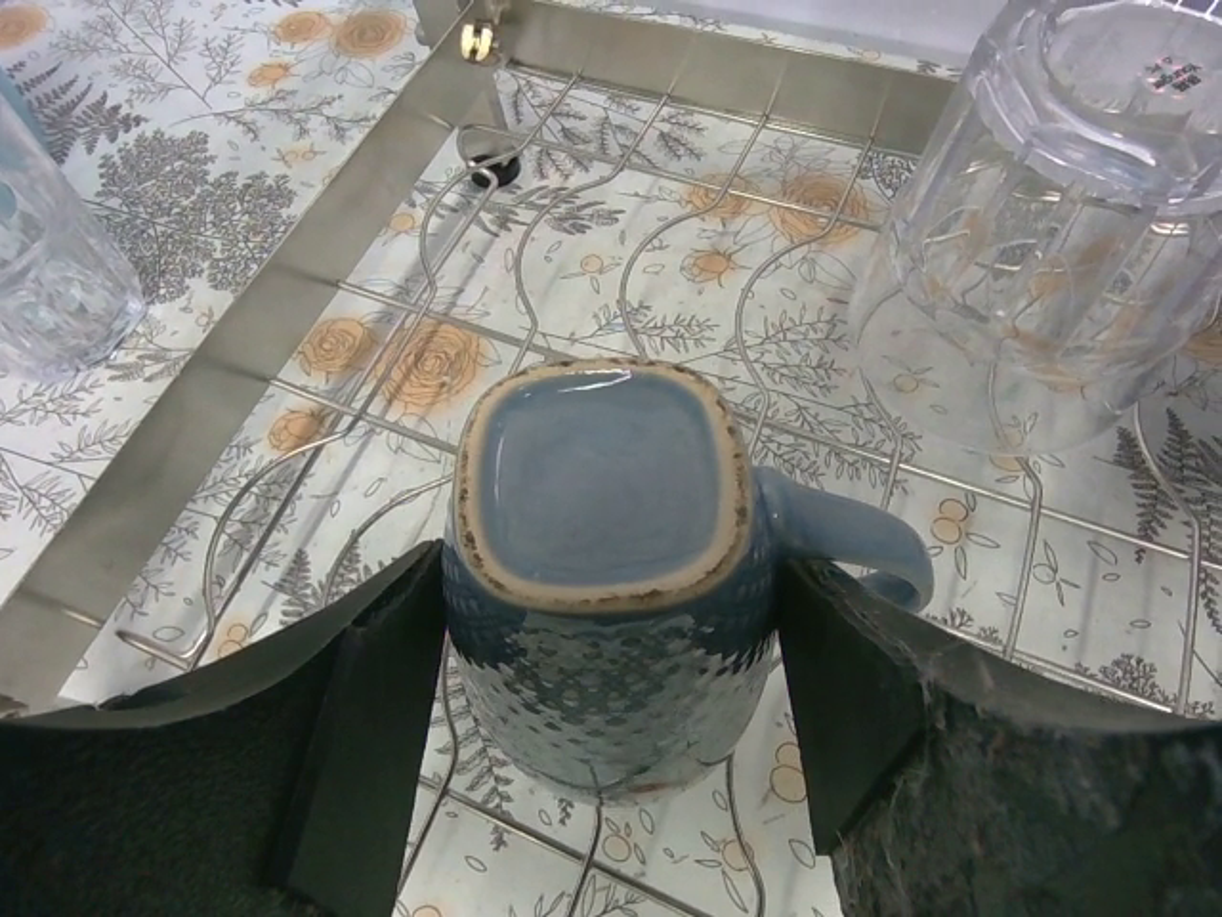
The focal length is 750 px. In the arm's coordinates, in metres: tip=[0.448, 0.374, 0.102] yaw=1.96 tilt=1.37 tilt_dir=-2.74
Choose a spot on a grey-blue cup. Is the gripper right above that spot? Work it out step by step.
Grey-blue cup: at (617, 535)
Going straight down, the gripper lands at: (614, 560)
Gap right in the picture ≈ 0.006 m
Gap up in the picture ≈ -0.015 m (measured parallel to the ground, though from here the point appears above the landing spot)
Picture right, in the arm's axes = (cos(yaw), sin(yaw)) = (cos(1.96), sin(1.96)) = (-0.379, 0.925)
Picture up, in the arm's axes = (-sin(yaw), cos(yaw)) = (-0.925, -0.379)
Move = gap right × picture right + gap up × picture up = 0.006 × (-0.379, 0.925) + (-0.015) × (-0.925, -0.379) = (0.012, 0.011) m
Target = tip + move = (0.448, 0.374) + (0.012, 0.011) = (0.460, 0.385) m
Length of the move = √(0.012² + 0.011²) = 0.016 m
Lined up (within 0.02 m)? 0.016 < 0.02, so yes
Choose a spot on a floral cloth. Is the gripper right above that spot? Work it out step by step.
Floral cloth: at (201, 119)
Going straight down, the gripper lands at: (614, 560)
Gap right in the picture ≈ -0.215 m
Gap up in the picture ≈ 0.274 m
Picture right, in the arm's axes = (cos(yaw), sin(yaw)) = (cos(1.96), sin(1.96)) = (-0.379, 0.925)
Picture up, in the arm's axes = (-sin(yaw), cos(yaw)) = (-0.925, -0.379)
Move = gap right × picture right + gap up × picture up = -0.215 × (-0.379, 0.925) + 0.274 × (-0.925, -0.379) = (-0.172, -0.303) m
Target = tip + move = (0.448, 0.374) + (-0.172, -0.303) = (0.276, 0.071) m
Length of the move = √((-0.172)² + (-0.303)²) = 0.348 m
Lined up (within 0.02 m)? 0.348 ≥ 0.02, so no
